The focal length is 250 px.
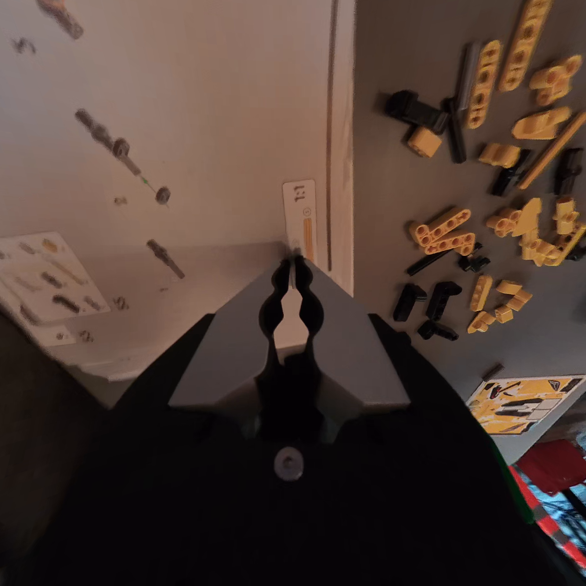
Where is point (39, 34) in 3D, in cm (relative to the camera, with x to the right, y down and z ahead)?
(-8.3, -8.4, 8.0)

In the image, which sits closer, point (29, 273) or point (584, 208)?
point (29, 273)

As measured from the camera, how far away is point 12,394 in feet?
0.46

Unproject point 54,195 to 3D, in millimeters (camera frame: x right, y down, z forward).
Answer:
(-110, -45, 114)

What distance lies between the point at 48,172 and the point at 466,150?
20.3 cm

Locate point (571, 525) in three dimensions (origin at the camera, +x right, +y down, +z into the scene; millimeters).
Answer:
(3228, 2700, 2852)

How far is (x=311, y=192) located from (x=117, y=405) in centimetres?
12.0

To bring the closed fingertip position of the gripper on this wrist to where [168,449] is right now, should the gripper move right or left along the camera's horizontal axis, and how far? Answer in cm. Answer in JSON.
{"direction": "left", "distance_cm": 2.8}

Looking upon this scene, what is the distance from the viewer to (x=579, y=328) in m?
0.23

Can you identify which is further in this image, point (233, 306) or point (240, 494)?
point (233, 306)

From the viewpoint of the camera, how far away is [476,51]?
10.6 centimetres

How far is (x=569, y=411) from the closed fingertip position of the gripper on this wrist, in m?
2.93

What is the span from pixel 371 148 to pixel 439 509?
0.457 feet

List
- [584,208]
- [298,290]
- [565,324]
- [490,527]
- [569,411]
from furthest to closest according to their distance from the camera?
[569,411] → [565,324] → [584,208] → [298,290] → [490,527]

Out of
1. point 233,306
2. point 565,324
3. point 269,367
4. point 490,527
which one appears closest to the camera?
point 490,527

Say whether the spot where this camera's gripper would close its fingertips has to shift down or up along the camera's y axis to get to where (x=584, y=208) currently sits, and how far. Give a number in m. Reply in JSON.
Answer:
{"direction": "up", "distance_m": 0.040}

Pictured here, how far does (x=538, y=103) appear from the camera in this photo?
12.4cm

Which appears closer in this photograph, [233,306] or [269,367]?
[269,367]

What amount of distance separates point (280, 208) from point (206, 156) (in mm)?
43

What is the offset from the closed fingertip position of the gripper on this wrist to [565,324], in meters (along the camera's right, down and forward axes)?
(0.246, 0.043, 0.069)

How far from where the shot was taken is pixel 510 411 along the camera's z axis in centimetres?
29.8

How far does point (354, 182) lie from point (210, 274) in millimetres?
98

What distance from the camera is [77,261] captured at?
5.28 inches

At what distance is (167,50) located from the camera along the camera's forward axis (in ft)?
0.29

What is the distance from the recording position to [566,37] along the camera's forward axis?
11.1 cm

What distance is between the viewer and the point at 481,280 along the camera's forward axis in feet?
0.58

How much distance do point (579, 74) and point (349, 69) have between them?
0.379 feet
